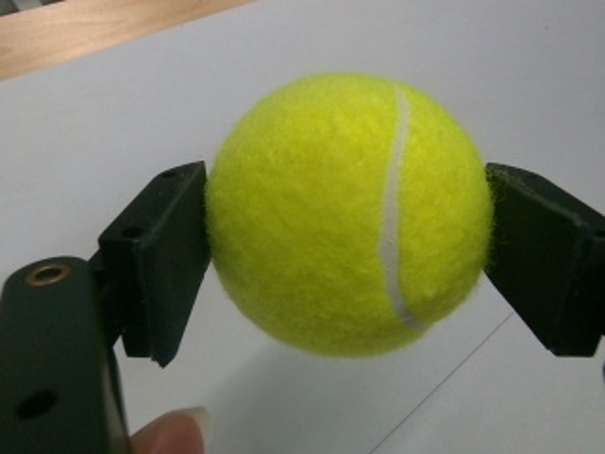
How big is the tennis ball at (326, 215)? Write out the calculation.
True size ≈ 6.8 cm
Edge pixels: (207, 215), (490, 215)
Size in pixels = 490 − 207 = 283 px
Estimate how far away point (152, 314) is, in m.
0.079
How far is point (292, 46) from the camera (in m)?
0.313
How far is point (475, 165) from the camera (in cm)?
9.5
